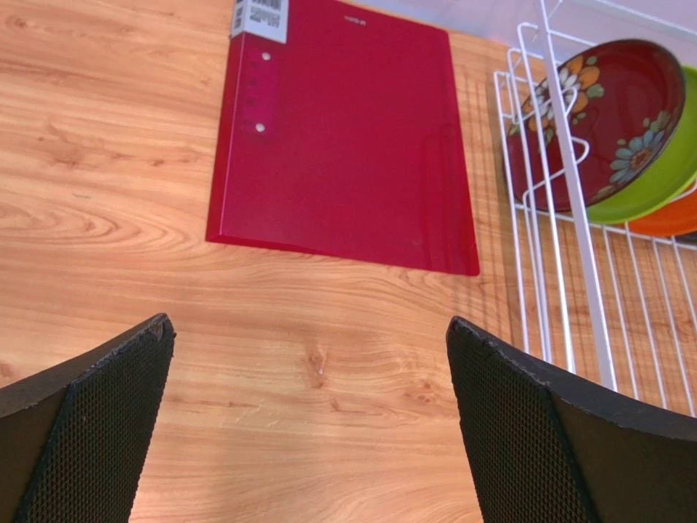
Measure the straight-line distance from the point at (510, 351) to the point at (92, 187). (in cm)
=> ~34.6 centimetres
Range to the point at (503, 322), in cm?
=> ~42.8 centimetres
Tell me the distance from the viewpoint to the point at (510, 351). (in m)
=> ~0.112 metres
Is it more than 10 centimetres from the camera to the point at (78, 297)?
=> yes
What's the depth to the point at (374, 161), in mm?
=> ~450 millimetres
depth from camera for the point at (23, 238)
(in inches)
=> ~12.6 inches
